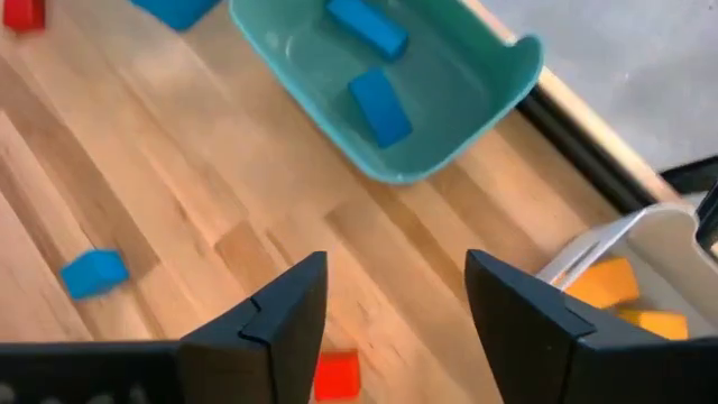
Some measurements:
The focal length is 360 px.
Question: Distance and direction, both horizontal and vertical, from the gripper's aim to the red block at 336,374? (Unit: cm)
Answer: That's 3.2 cm left and 15.5 cm down.

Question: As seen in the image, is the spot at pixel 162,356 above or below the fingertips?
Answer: In the image, the spot at pixel 162,356 is below the fingertips.

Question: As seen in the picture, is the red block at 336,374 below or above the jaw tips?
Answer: The red block at 336,374 appears below the jaw tips in the picture.

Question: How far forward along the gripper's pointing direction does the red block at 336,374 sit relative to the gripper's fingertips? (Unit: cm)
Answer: 10.9 cm ahead.

